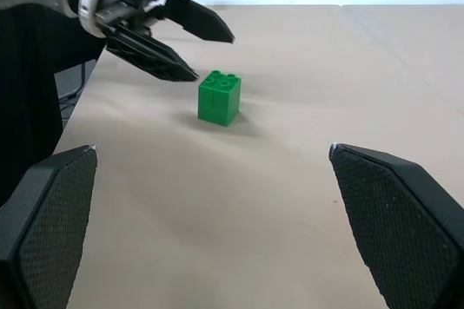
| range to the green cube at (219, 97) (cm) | 29.3 |
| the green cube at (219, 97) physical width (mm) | 39 |
